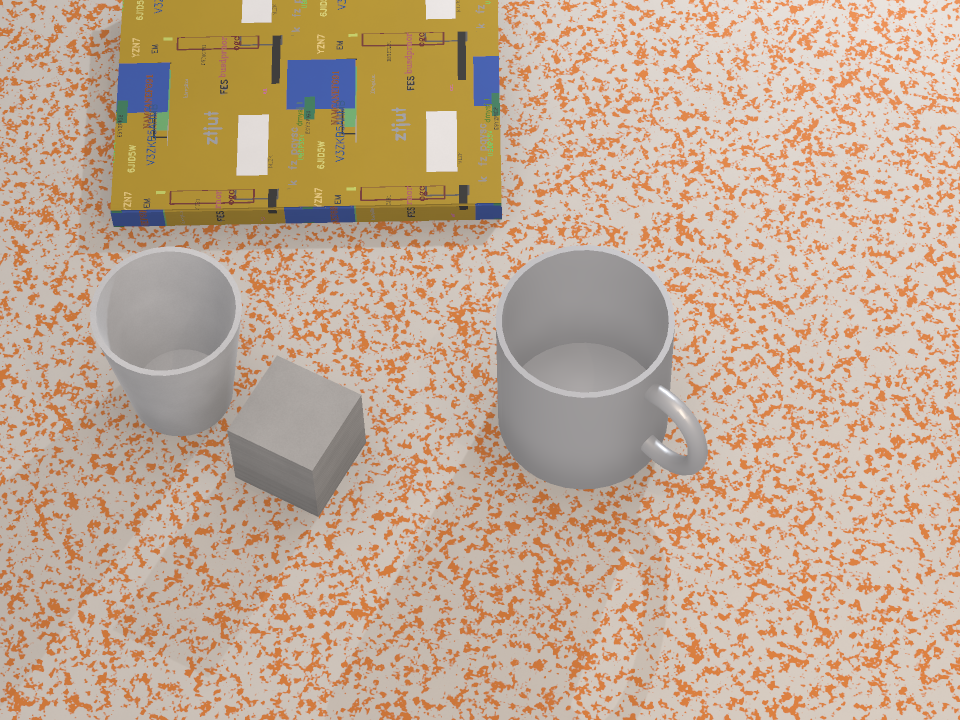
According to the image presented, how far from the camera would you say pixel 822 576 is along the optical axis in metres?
1.543

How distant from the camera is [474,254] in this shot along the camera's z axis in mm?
1645

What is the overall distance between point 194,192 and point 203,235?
24 millimetres

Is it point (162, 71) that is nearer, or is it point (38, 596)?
point (38, 596)

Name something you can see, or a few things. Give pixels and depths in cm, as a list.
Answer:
- mug [589,347]: 160.9 cm
- block [297,435]: 153.3 cm

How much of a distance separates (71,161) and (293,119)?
124 mm

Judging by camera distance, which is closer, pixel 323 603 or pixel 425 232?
pixel 323 603

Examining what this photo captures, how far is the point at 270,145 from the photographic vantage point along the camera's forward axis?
1.665 metres

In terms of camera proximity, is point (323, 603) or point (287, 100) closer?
point (323, 603)

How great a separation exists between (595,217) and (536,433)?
0.168m

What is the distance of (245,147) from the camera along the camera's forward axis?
1.665 metres

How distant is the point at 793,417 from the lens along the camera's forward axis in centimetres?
159.0

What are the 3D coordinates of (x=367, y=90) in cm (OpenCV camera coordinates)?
(-6.1, -14.7, 168.3)

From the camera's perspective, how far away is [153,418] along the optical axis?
5.164ft

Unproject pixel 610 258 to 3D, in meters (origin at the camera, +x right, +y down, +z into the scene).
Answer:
(0.065, -0.051, 1.536)

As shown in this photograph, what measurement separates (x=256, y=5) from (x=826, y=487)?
425 millimetres

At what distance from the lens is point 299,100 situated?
66.15 inches

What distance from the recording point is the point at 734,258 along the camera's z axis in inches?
64.59
